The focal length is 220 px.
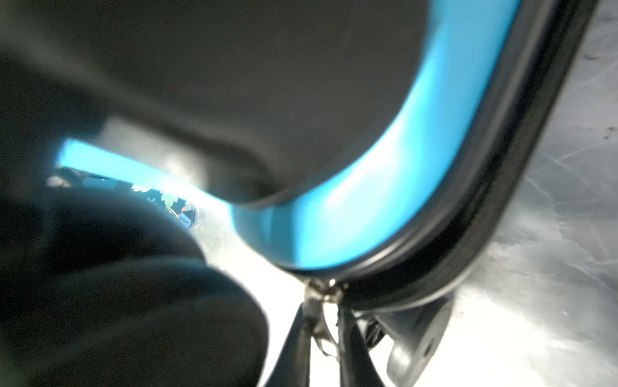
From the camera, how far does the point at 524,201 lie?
13.7 centimetres

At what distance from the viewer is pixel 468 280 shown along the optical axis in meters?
0.148

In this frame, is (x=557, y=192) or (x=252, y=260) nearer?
(x=557, y=192)

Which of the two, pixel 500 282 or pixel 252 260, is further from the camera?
pixel 252 260

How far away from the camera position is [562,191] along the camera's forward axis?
0.416ft

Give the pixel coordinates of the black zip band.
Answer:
(501, 187)

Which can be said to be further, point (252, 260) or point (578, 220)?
point (252, 260)

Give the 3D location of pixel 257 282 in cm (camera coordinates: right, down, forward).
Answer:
(-9.3, 12.5, 30.2)

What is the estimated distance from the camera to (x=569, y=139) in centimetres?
12.9

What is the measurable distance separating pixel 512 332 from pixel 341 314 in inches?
4.81

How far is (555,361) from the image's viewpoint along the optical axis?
116 millimetres

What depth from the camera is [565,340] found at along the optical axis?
0.115 meters

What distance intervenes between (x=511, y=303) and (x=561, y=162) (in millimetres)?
85

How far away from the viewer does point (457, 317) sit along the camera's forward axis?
0.147m

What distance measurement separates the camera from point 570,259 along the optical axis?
0.392ft

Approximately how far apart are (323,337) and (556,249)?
0.464 feet

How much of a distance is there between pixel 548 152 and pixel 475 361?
0.432 feet

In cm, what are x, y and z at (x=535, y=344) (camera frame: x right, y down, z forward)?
(11.9, 8.4, 12.2)
